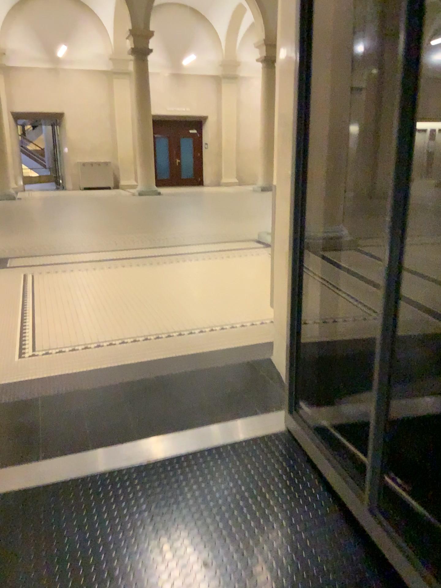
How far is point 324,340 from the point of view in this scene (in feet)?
6.59

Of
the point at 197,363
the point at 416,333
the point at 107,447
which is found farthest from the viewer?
the point at 197,363

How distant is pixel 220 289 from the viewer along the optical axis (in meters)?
4.58

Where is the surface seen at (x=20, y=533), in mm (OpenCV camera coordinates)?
(-665, 820, 1634)

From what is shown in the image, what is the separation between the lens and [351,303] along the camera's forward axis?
1.86m

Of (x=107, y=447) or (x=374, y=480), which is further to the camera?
(x=107, y=447)

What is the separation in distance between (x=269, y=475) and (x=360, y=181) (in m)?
1.18

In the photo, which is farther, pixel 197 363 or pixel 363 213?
pixel 197 363

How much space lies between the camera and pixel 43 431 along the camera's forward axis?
2.21 metres

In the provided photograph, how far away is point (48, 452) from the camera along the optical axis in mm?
2055

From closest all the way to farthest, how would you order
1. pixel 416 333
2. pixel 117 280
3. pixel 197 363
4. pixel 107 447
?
pixel 416 333, pixel 107 447, pixel 197 363, pixel 117 280

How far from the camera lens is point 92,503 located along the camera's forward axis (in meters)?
1.77

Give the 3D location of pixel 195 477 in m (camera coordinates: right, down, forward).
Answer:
(-0.10, 0.75, 1.92)

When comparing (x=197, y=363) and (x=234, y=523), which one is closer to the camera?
(x=234, y=523)

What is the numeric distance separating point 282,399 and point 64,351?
1498 millimetres

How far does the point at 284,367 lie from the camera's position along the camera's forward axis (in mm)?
2533

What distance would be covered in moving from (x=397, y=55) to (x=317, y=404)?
1.38 metres

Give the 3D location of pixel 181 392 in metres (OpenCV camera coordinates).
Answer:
(-0.20, 0.56, 2.60)

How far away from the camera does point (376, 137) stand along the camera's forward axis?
1636mm

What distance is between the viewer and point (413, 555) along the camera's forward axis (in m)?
1.42

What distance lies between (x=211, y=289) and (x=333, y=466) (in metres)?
2.88

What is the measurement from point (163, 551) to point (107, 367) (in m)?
1.51

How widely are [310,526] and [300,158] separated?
1.35 metres
